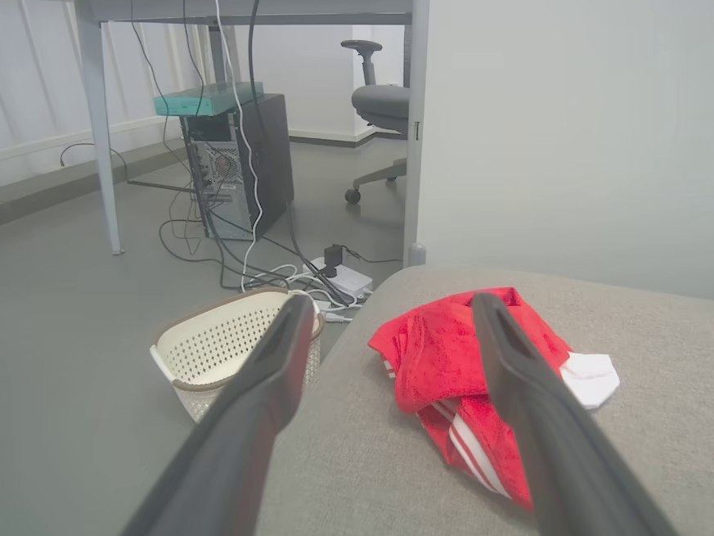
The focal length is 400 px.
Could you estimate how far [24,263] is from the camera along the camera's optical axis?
1.412 metres

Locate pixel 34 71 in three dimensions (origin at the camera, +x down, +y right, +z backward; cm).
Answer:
(-76.1, -124.4, -163.7)

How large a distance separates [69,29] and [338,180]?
128.6cm

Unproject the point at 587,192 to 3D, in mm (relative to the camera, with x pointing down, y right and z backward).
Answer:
(-142, 432, -710)

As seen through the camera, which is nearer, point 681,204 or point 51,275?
point 681,204

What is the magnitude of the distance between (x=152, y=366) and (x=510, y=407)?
3.426 feet

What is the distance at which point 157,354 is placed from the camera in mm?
756

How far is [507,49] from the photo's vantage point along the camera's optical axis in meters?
0.663

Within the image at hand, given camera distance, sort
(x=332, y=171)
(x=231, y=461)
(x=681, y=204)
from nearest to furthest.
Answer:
(x=231, y=461) → (x=681, y=204) → (x=332, y=171)

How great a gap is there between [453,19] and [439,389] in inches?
25.97

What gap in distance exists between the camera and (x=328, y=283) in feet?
4.009

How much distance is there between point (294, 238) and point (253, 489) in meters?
1.547

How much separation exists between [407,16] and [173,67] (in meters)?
1.859

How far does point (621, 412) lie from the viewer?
300mm

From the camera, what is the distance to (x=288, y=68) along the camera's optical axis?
9.033 feet

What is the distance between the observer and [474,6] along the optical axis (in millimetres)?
657

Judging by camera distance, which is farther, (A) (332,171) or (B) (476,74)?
(A) (332,171)

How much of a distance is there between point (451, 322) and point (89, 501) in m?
0.723

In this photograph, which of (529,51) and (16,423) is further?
(16,423)

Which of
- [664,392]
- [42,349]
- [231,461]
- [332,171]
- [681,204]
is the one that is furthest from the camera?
[332,171]

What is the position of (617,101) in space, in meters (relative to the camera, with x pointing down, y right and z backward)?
(-0.280, 0.435, -0.628)

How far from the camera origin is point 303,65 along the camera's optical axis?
8.859 feet

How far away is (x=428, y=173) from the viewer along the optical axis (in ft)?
2.713
